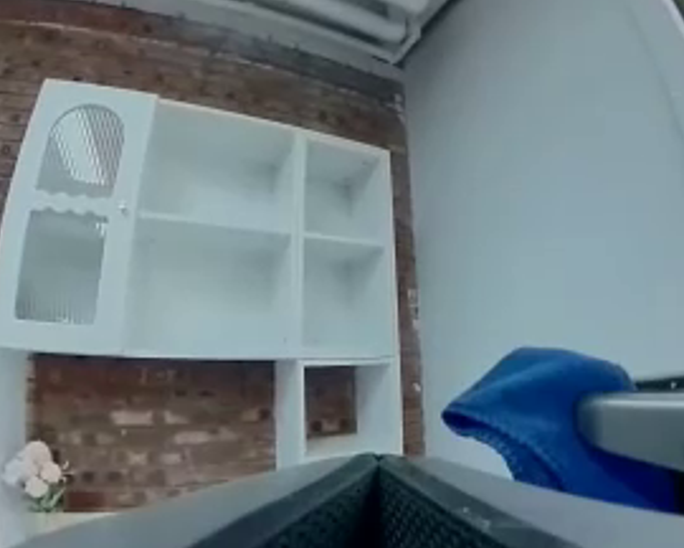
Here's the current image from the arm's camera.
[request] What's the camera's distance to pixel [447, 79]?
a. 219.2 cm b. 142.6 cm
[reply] b.
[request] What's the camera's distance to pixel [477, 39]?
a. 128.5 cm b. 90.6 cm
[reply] a.
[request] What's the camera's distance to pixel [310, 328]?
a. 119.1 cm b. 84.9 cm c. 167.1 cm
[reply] a.
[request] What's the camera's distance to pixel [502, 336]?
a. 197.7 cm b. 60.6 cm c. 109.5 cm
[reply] c.
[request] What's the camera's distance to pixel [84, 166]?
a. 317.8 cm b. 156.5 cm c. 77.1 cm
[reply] c.
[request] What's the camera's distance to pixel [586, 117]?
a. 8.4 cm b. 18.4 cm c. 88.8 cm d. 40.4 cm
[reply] c.
